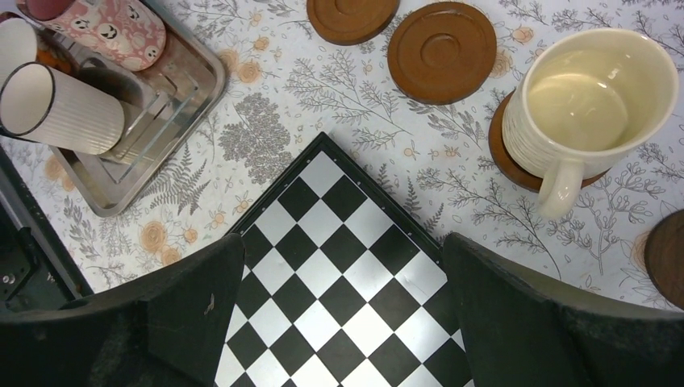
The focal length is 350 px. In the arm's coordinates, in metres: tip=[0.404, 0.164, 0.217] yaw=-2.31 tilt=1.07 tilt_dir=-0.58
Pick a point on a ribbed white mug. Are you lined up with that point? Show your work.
Ribbed white mug: pixel (564, 164)
Going straight down, the gripper lands at: (401, 250)
Offset right in the picture ≈ 0.125 m
Offset up in the picture ≈ 0.057 m
Picture right, in the arm's axes = (cos(yaw), sin(yaw)) = (cos(-2.31), sin(-2.31)) = (-0.674, -0.739)
Picture up, in the arm's axes = (-sin(yaw), cos(yaw)) = (0.739, -0.674)
Move = offset right * picture right + offset up * picture up = 0.125 * (-0.674, -0.739) + 0.057 * (0.739, -0.674) = (-0.042, -0.131) m
Target = tip + move = (0.404, 0.164) + (-0.042, -0.131) = (0.362, 0.033) m
Distance to move = sqrt((-0.042)^2 + (-0.131)^2) = 0.138 m
Lined up (within 0.02 m)? 0.138 >= 0.02, so no
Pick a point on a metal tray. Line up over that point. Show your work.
Metal tray: pixel (167, 94)
Going straight down, the gripper lands at: (401, 250)
Offset right in the picture ≈ -0.305 m
Offset up in the picture ≈ 0.207 m
Picture right, in the arm's axes = (cos(yaw), sin(yaw)) = (cos(-2.31), sin(-2.31)) = (-0.674, -0.739)
Picture up, in the arm's axes = (-sin(yaw), cos(yaw)) = (0.739, -0.674)
Move = offset right * picture right + offset up * picture up = -0.305 * (-0.674, -0.739) + 0.207 * (0.739, -0.674) = (0.359, 0.086) m
Target = tip + move = (0.404, 0.164) + (0.359, 0.086) = (0.763, 0.250) m
Distance to move = sqrt(0.359^2 + 0.086^2) = 0.369 m
Lined up already (within 0.02 m)? 0.369 >= 0.02, so no
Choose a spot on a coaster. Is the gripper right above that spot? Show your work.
Coaster: pixel (443, 42)
Going straight down, the gripper lands at: (401, 250)
Offset right in the picture ≈ 0.048 m
Offset up in the picture ≈ 0.213 m
Picture right, in the arm's axes = (cos(yaw), sin(yaw)) = (cos(-2.31), sin(-2.31)) = (-0.674, -0.739)
Picture up, in the arm's axes = (-sin(yaw), cos(yaw)) = (0.739, -0.674)
Move = offset right * picture right + offset up * picture up = 0.048 * (-0.674, -0.739) + 0.213 * (0.739, -0.674) = (0.125, -0.179) m
Target = tip + move = (0.404, 0.164) + (0.125, -0.179) = (0.529, -0.015) m
Distance to move = sqrt(0.125^2 + (-0.179)^2) = 0.218 m
Lined up (within 0.02 m)? 0.218 >= 0.02, so no
